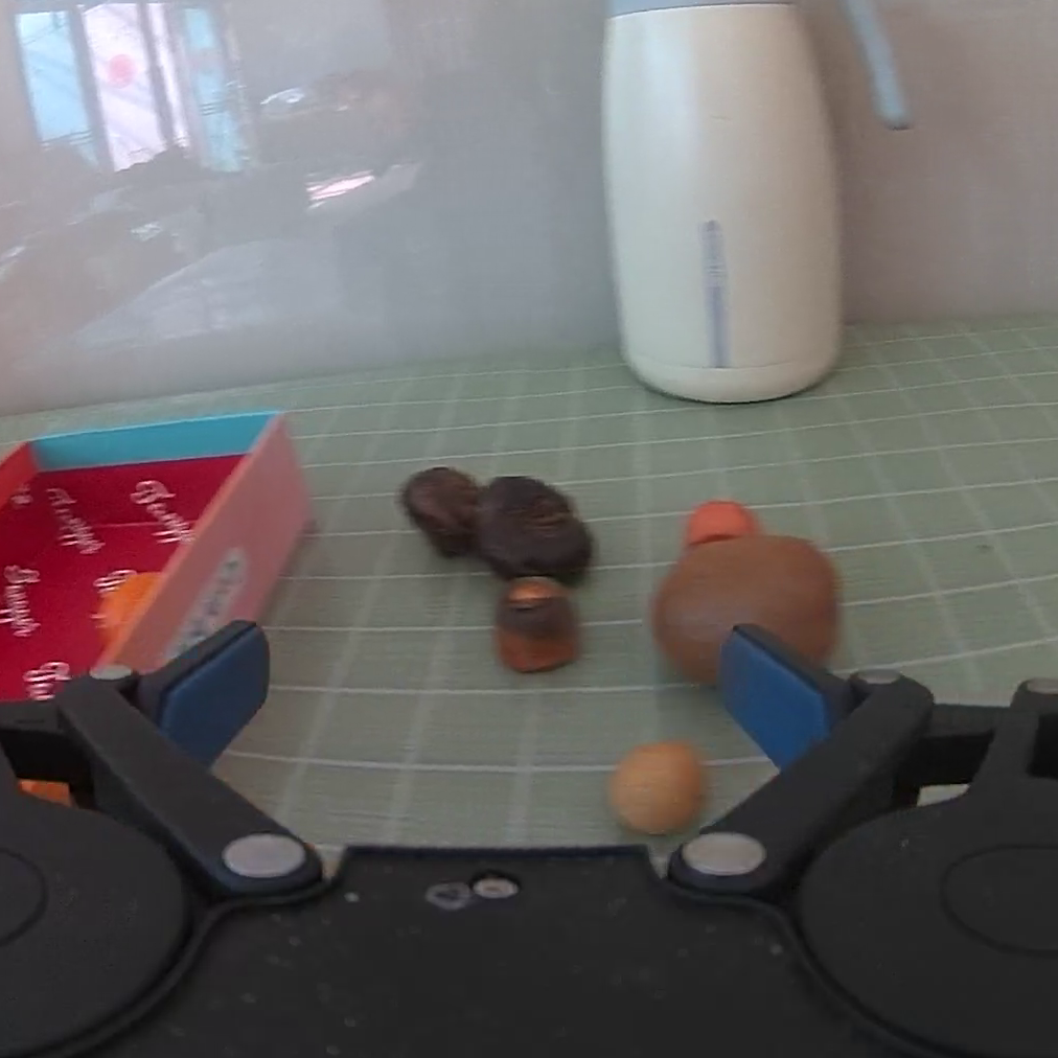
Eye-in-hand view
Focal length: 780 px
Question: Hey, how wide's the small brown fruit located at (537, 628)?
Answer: 28 millimeters.

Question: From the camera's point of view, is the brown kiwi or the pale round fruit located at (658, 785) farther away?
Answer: The brown kiwi.

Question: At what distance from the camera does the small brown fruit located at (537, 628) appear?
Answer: 252 millimeters.

